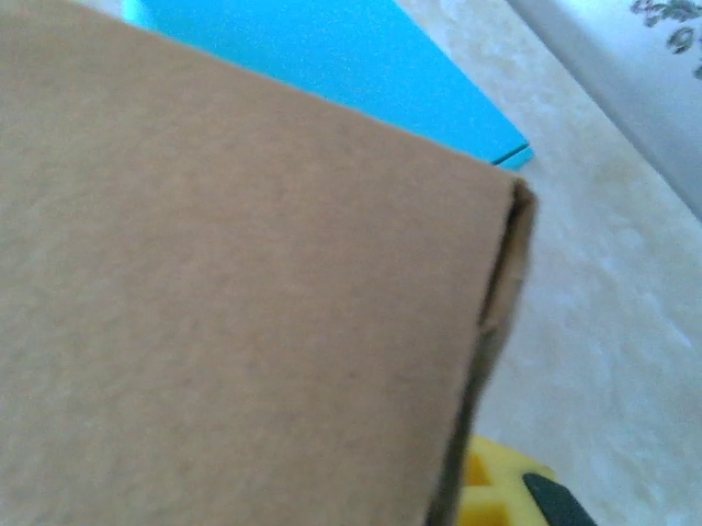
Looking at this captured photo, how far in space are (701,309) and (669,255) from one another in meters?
0.033

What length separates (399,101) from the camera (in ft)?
0.715

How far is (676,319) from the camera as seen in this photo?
0.752 feet

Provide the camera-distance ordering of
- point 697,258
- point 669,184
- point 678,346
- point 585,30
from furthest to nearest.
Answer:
point 585,30 → point 669,184 → point 697,258 → point 678,346

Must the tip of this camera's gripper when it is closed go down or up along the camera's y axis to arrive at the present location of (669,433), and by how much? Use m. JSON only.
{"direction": "down", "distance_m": 0.043}

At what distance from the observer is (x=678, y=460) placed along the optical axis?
7.78 inches

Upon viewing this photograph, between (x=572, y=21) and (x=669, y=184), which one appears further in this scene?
(x=572, y=21)

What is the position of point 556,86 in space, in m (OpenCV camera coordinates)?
(0.139, -0.123, 0.290)

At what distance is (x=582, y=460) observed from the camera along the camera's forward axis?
7.50 inches

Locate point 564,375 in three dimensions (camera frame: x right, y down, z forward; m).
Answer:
(0.102, 0.052, 0.206)

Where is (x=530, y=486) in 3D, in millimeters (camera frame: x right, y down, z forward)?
(25, 31, 61)

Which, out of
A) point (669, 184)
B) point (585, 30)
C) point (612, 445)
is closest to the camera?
point (612, 445)

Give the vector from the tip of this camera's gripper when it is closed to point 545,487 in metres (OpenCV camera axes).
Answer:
(0.027, -0.004, -0.033)

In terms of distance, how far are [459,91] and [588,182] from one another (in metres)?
0.101

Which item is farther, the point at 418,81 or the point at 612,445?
the point at 418,81

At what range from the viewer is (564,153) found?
26.6 centimetres

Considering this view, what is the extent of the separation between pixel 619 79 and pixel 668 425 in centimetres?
23.1

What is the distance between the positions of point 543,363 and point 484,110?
0.132m

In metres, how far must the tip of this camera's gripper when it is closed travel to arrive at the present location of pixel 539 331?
0.151

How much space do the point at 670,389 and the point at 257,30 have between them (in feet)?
0.914

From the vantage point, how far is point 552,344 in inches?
8.32

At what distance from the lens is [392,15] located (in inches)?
9.62

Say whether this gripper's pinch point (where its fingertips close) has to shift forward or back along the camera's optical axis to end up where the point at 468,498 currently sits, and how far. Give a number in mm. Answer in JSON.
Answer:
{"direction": "back", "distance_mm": 35}

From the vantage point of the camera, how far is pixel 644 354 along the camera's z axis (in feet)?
0.713

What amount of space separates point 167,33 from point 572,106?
0.249 m

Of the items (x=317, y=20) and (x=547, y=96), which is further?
(x=547, y=96)

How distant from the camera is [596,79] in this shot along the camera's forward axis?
1.009ft
